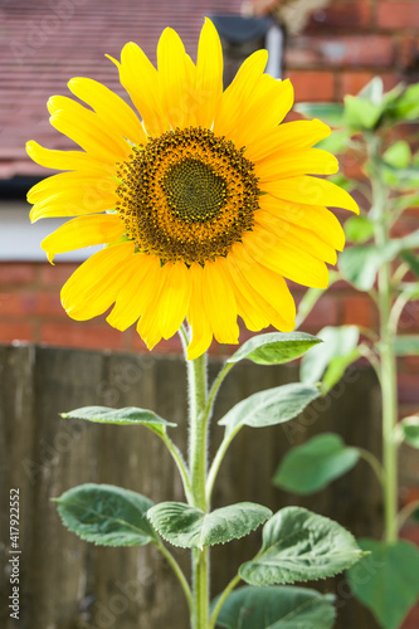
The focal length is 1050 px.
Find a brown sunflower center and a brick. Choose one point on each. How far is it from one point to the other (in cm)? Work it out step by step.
Brown sunflower center: at (188, 195), depth ~ 82.5 cm
Brick: at (340, 52), depth ~ 182.0 cm
Offset in the image plane ~ 43.6 cm
Depth offset = 182.0 - 82.5 = 99.5 cm
Distance = sqrt(offset in the image plane**2 + depth offset**2) = sqrt(43.6**2 + 99.5**2) = 108.6 cm
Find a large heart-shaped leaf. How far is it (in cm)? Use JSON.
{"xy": [205, 523], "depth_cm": 77.5}
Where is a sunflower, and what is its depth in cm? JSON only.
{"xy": [188, 196], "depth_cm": 82.4}
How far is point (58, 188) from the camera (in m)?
0.781
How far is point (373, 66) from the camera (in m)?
1.835
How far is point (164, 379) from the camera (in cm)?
165.9
